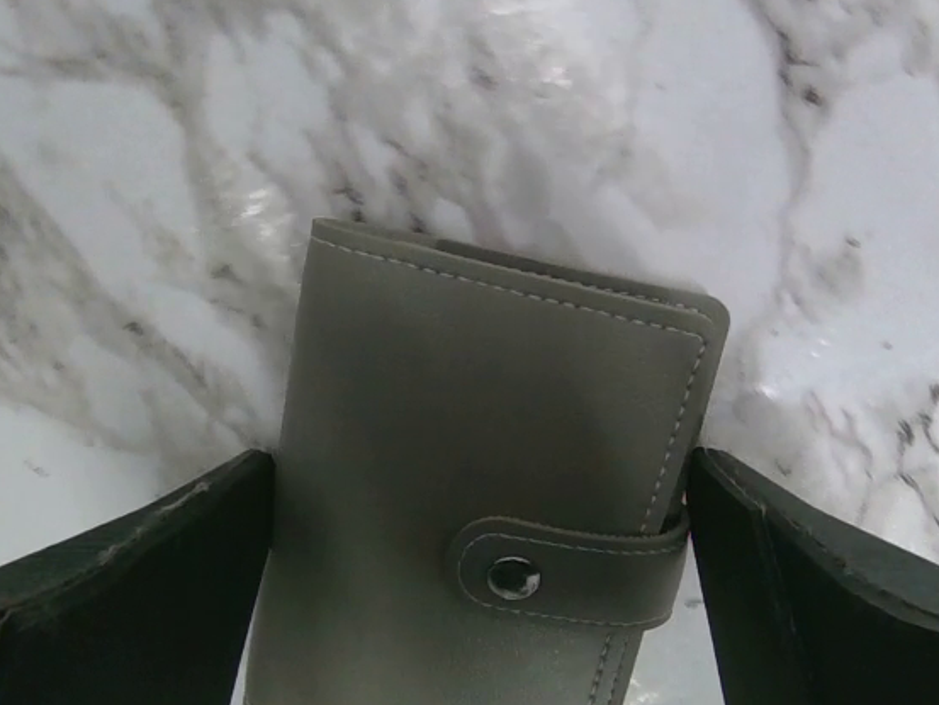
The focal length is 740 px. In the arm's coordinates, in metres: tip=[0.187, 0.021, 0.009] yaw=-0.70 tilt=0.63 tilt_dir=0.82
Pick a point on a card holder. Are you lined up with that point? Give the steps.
Card holder: pixel (501, 374)
Where the gripper would land, going straight down: (486, 466)
Offset right in the image ~ 0.003 m
Offset up in the image ~ 0.022 m
Image right, in the arm's axes = (cos(yaw), sin(yaw)) = (cos(-0.70), sin(-0.70)) = (0.765, -0.644)
Image up, in the arm's axes = (-sin(yaw), cos(yaw)) = (0.644, 0.765)
Move = offset right * image right + offset up * image up = 0.003 * (0.765, -0.644) + 0.022 * (0.644, 0.765) = (0.016, 0.015) m
New position = tip + move = (0.187, 0.021) + (0.016, 0.015) = (0.203, 0.036) m
Length of the move = sqrt(0.016**2 + 0.015**2) = 0.022 m
Lined up (within 0.02 m)? 0.022 >= 0.02, so no
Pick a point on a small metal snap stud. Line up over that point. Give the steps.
Small metal snap stud: pixel (511, 578)
Where the gripper would land, going straight down: (486, 466)
Offset right in the image ~ 0.004 m
Offset up in the image ~ -0.016 m
Image right, in the arm's axes = (cos(yaw), sin(yaw)) = (cos(-0.70), sin(-0.70)) = (0.765, -0.644)
Image up, in the arm's axes = (-sin(yaw), cos(yaw)) = (0.644, 0.765)
Move = offset right * image right + offset up * image up = 0.004 * (0.765, -0.644) + (-0.016) * (0.644, 0.765) = (-0.007, -0.015) m
New position = tip + move = (0.187, 0.021) + (-0.007, -0.015) = (0.180, 0.006) m
Length of the move = sqrt((-0.007)**2 + (-0.015)**2) = 0.017 m
Lined up already (within 0.02 m)? 0.017 < 0.02, so yes
